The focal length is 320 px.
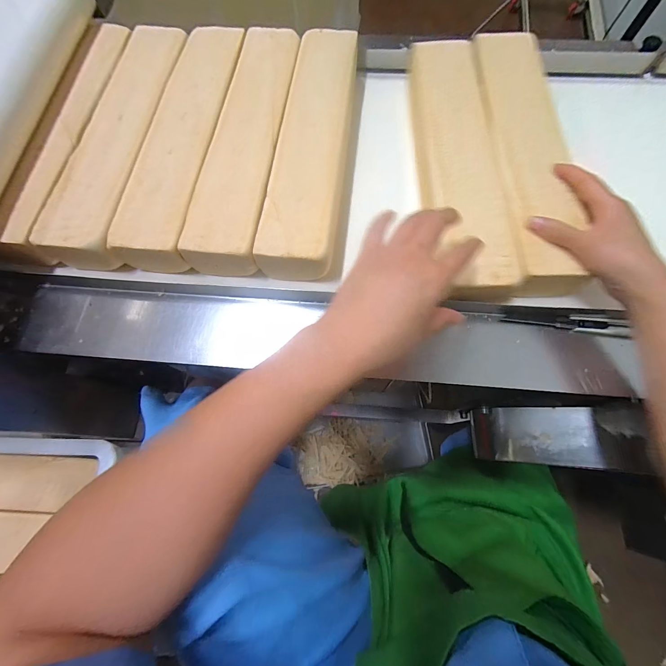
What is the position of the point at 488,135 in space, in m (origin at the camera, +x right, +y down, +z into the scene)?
(0.181, -0.229, 0.368)

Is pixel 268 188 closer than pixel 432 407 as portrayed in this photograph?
Yes

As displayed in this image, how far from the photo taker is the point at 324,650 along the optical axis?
0.246 metres

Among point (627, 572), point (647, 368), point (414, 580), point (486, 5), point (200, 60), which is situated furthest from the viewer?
point (486, 5)

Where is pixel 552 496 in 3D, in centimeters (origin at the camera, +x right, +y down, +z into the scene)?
(34.6, 25.8, 50.0)

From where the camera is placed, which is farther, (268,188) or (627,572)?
(627,572)

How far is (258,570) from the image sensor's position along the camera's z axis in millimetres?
222

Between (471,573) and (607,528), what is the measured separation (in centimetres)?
102.8

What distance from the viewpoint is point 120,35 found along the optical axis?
0.438 meters

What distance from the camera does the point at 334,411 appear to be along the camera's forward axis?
1170 millimetres

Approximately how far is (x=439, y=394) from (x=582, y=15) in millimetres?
2422

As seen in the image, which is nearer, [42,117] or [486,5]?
[42,117]

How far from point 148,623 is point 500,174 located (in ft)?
1.545

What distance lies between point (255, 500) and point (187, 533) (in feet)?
0.278

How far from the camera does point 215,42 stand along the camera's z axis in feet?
1.412

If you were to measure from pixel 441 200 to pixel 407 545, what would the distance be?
431 millimetres

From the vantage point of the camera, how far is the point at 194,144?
36.9cm

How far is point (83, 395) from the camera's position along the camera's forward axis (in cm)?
52.4

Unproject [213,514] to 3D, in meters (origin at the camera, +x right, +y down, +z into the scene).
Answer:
(-0.064, 0.097, 0.170)

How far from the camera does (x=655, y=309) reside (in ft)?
0.880

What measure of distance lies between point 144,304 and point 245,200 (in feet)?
0.533

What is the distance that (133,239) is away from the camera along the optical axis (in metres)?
0.330

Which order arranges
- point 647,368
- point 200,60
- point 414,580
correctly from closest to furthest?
point 647,368
point 414,580
point 200,60
